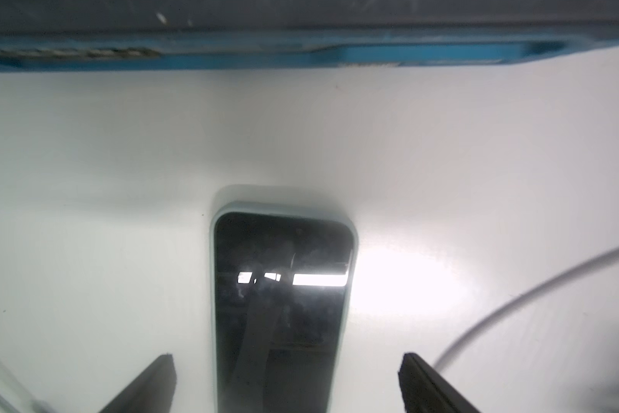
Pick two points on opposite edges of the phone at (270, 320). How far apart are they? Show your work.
Real size ≈ 7.2 cm
Edges: (213, 314), (342, 329)
Apparent size = √((342 − 213)² + (329 − 314)²) = 130 px
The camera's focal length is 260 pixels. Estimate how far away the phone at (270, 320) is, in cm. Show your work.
Depth = focal length × real size ÷ apparent size = 260 × 7.2 ÷ 130 = 14.4 cm
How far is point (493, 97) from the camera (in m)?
0.11
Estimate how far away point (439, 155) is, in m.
0.12
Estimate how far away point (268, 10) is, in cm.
7.1
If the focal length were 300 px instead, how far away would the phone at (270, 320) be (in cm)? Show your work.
Depth = focal length × real size ÷ apparent size = 300 × 7.2 ÷ 130 = 16.6 cm
